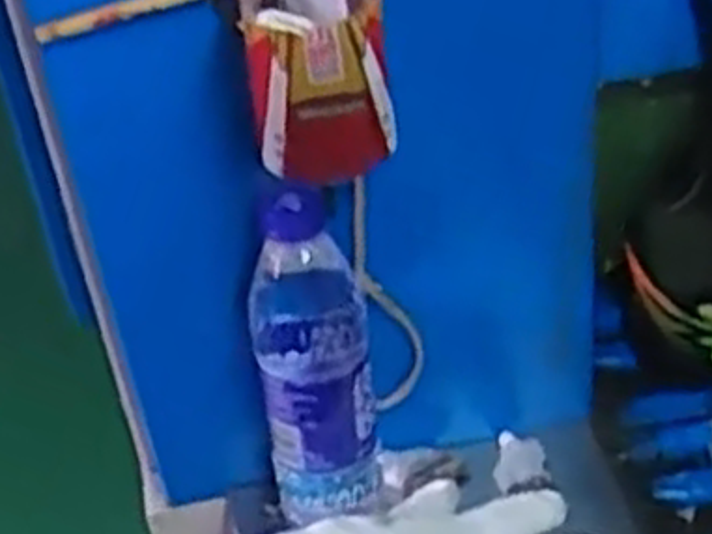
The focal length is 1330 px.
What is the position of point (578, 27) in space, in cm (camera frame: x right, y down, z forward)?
(12.0, -13.0, 71.9)

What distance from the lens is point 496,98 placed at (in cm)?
78.5

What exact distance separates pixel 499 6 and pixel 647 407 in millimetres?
308

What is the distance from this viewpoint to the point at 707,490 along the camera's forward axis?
2.755 ft

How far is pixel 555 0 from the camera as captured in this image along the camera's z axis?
717mm

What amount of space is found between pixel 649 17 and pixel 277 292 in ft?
0.806

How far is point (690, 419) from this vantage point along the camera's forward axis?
2.879ft

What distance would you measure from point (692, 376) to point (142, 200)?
1.259 ft

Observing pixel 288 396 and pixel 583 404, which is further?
pixel 583 404

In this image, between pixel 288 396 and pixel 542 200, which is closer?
pixel 288 396

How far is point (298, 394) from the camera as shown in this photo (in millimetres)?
738

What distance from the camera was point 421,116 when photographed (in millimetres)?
822

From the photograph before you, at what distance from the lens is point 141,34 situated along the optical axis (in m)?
0.695

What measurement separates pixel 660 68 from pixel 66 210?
1.118ft

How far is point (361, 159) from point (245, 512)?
0.286 meters

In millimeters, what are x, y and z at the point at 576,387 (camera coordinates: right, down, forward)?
(140, 77, 839)

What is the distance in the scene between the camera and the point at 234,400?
81.5cm

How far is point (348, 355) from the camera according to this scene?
742 mm

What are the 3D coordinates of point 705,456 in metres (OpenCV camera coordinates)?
(0.231, 0.125, 0.861)

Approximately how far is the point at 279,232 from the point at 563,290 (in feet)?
0.726

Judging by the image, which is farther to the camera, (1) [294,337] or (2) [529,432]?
(2) [529,432]
